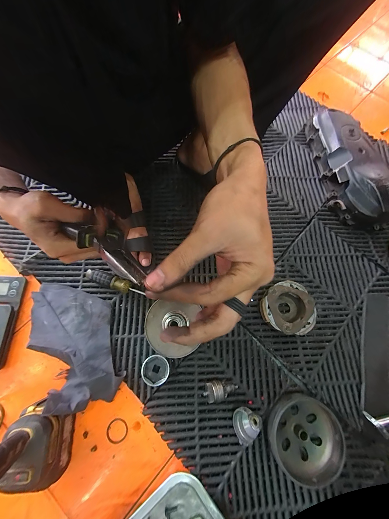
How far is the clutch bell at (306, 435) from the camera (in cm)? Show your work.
Edges: (306, 395), (306, 488)
Real span ~ 17.9 cm
Apparent span = 488 - 395 = 93 px
Focal length ~ 200 px
Depth = focal length * real span / apparent span = 200 * 17.9 / 93 = 38.5 cm
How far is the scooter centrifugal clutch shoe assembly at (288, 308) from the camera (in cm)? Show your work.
Edges: (259, 308), (316, 308)
Real span ~ 12.8 cm
Apparent span = 316 - 259 = 57 px
Depth = focal length * real span / apparent span = 200 * 12.8 / 57 = 44.9 cm
